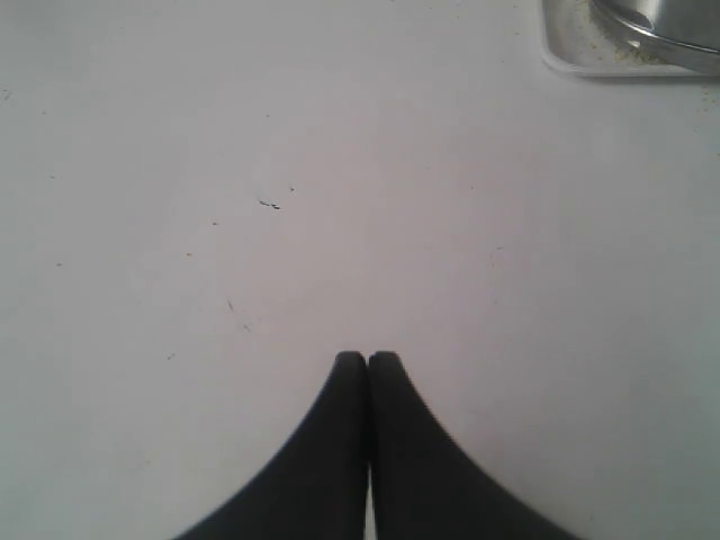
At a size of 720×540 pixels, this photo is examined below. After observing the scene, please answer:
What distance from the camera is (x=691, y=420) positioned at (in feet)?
0.703

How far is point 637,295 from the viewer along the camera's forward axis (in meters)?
0.255

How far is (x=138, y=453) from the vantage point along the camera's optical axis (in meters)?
0.228

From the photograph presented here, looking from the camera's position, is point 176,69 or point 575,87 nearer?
point 575,87

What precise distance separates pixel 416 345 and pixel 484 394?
3.6 centimetres

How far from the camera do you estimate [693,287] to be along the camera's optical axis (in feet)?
0.837

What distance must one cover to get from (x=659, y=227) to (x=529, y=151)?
83mm

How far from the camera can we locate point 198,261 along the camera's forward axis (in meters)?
0.293

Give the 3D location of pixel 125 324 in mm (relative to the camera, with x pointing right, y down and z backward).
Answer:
(-113, 39, -271)

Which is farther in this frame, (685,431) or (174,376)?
(174,376)

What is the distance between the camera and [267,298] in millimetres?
272

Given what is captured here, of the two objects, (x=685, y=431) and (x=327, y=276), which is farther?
(x=327, y=276)

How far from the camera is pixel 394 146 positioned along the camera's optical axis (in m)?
0.338

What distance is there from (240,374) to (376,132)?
176 millimetres

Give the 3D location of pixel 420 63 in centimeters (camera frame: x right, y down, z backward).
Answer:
(4.4, -12.8, -39.2)

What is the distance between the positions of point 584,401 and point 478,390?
0.041 metres

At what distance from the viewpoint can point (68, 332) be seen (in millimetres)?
271
